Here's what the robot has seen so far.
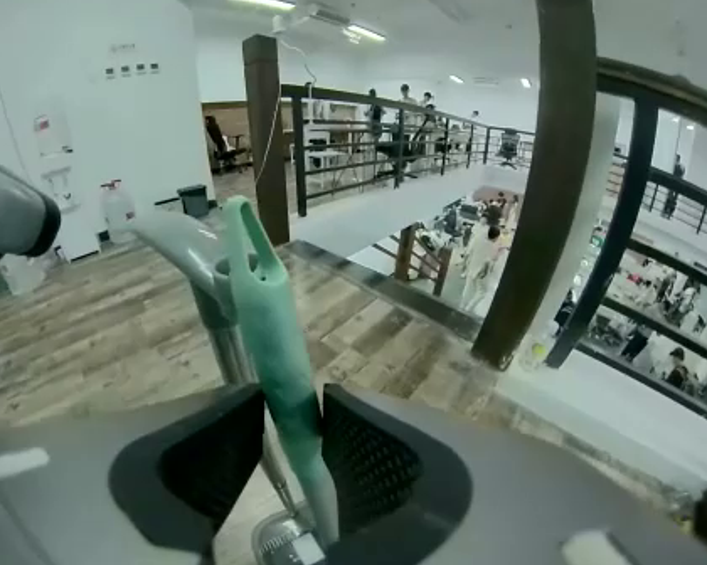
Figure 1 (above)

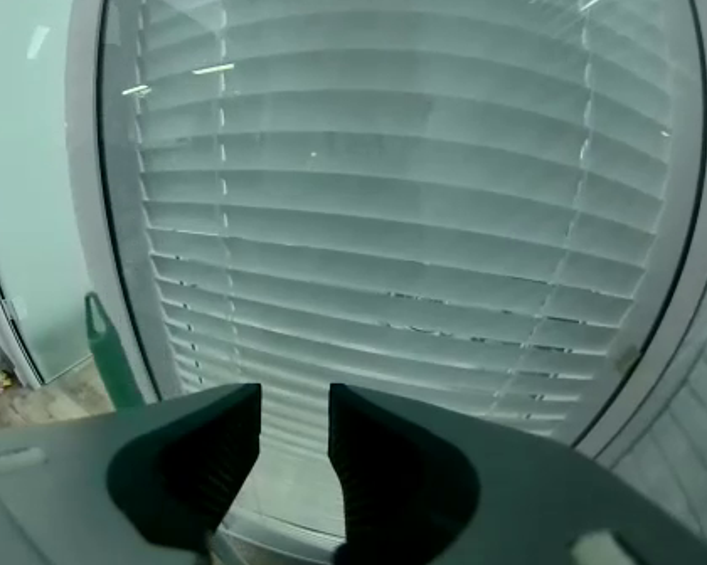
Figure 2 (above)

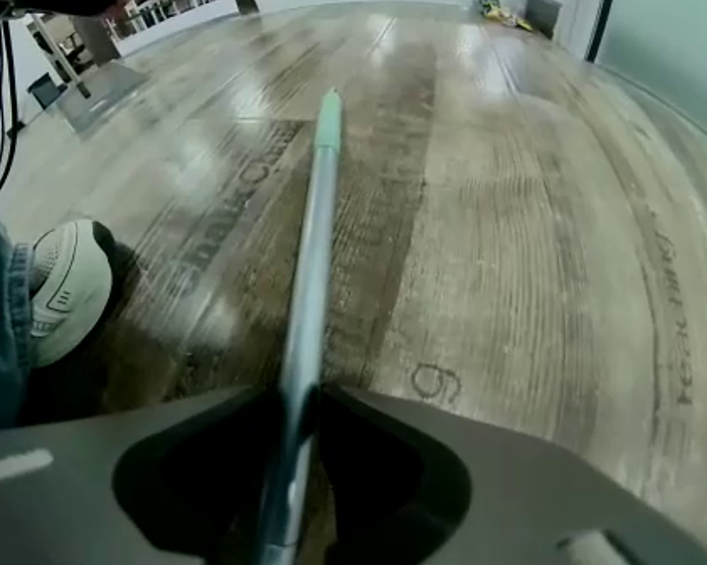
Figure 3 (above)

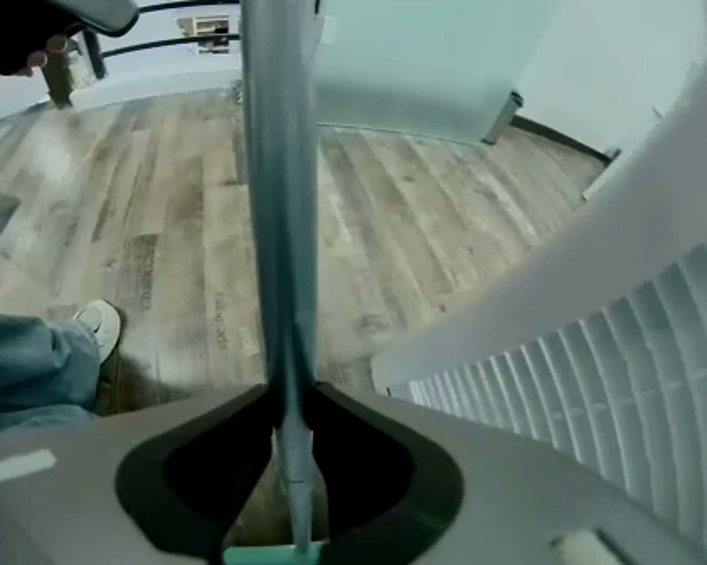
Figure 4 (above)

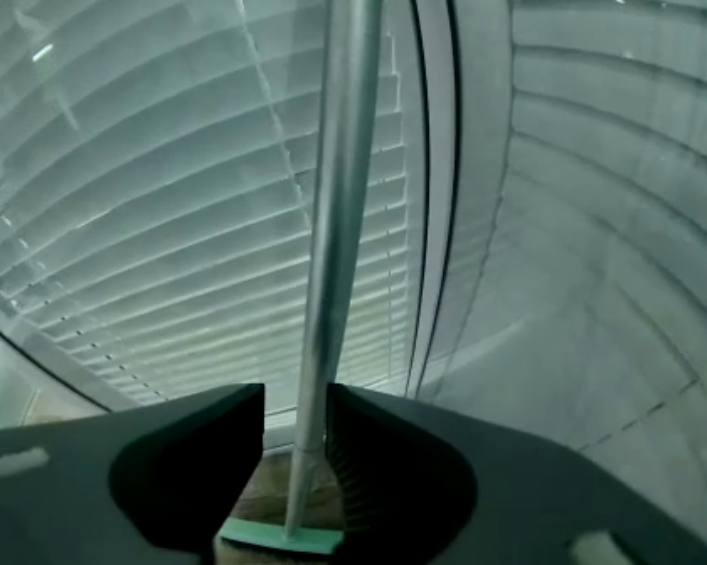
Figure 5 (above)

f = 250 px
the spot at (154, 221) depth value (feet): 0.4
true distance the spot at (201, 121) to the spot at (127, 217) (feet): 0.3
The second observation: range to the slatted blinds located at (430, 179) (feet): 0.4
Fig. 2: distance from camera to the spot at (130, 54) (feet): 0.3
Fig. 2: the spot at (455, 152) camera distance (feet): 0.4
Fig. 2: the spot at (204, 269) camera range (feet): 0.5
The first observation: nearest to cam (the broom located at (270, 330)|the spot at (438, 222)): broom located at (270, 330)
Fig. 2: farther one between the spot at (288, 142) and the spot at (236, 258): spot at (236, 258)
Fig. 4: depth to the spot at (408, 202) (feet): 2.6
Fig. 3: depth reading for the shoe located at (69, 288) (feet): 0.3
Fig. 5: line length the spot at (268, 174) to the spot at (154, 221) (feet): 0.3
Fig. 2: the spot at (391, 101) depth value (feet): 0.4
